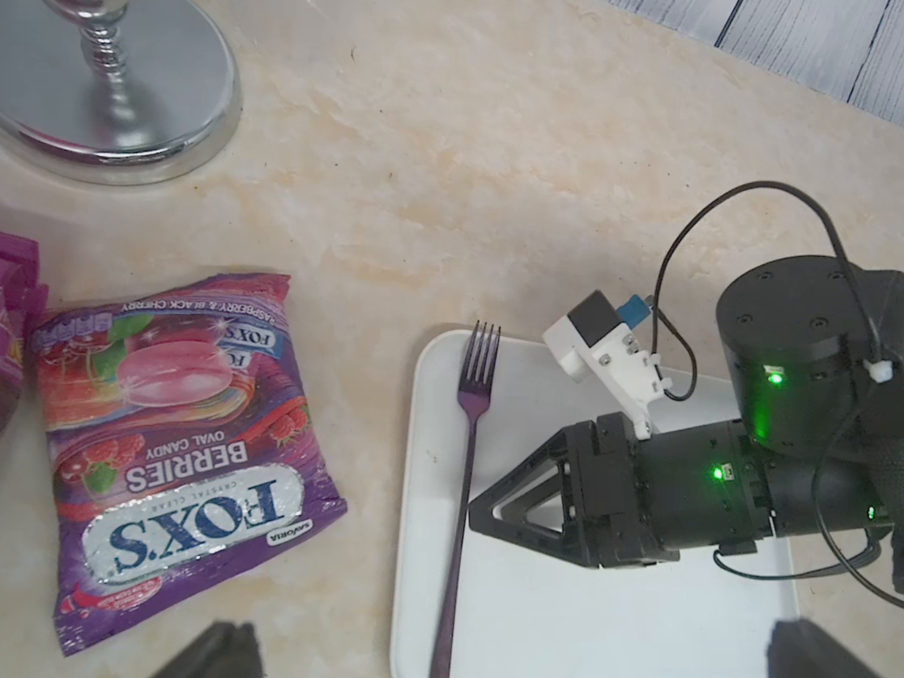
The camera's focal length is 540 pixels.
- gripper lateral delta to the purple fork near 476,387: Left by 1.0 centimeters.
- the purple fork near 476,387 forward distance from tips along the gripper's pointing direction: 24.1 centimeters.
